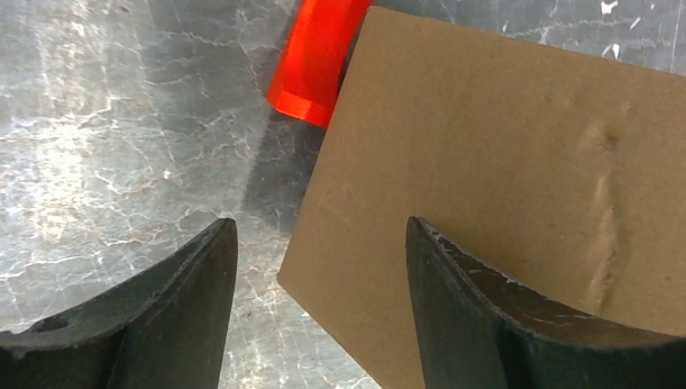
Query: Estimate depth: the spot at pixel 362,142.
[A] 0.102 meters [B] 0.317 meters [C] 0.180 meters [D] 0.559 meters
Result: C
Query: Is it the spot at pixel 104,319 or the spot at pixel 456,213 that's closer to the camera?
[A] the spot at pixel 104,319 [B] the spot at pixel 456,213
Result: A
Query: Along the optical axis, what's the offset from the spot at pixel 526,196 to the spot at pixel 107,187?
[A] 0.072 meters [B] 0.036 meters
Result: A
Query: In this picture, how far from the camera is the spot at pixel 522,376?
[A] 0.035 meters [B] 0.065 meters
Result: B
Query: I'd like the distance from the camera to the spot at pixel 340,32.
[A] 0.367 meters [B] 0.205 meters
Result: B
Query: how far is the spot at pixel 340,32 from the spot at pixel 456,213 in real life
[A] 0.100 meters [B] 0.163 meters
Result: A
